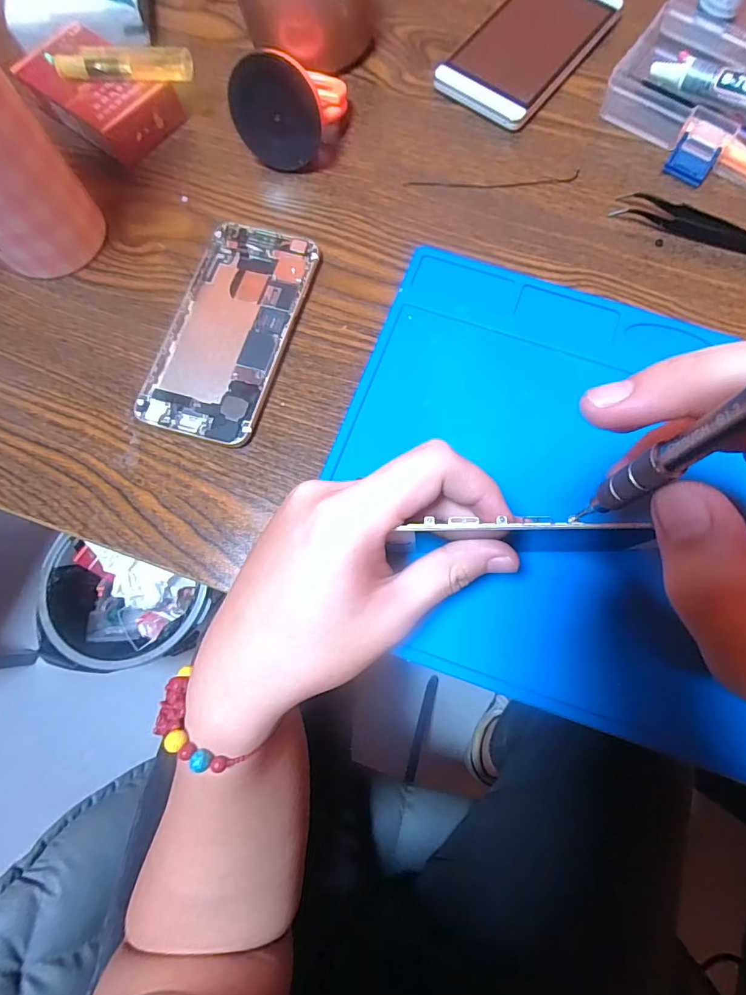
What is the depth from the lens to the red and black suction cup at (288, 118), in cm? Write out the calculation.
Edge pixels: (283, 53), (283, 173)
Physical span across the line of sight ~ 7.7 cm
Span in pixels = 173 - 53 = 120 px
Focal length ~ 460 px
Distance from the camera = focal length * physical span / span in pixels = 460 * 7.7 / 120 = 29.5 cm
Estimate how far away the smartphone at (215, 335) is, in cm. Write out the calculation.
Edge pixels: (268, 230), (188, 437)
Physical span across the line of sight ~ 12.9 cm
Span in pixels = sqrt((268 - 188)**2 + (437 - 230)**2) = 222 px
Distance from the camera = focal length * physical span / span in pixels = 460 * 12.9 / 222 = 26.7 cm
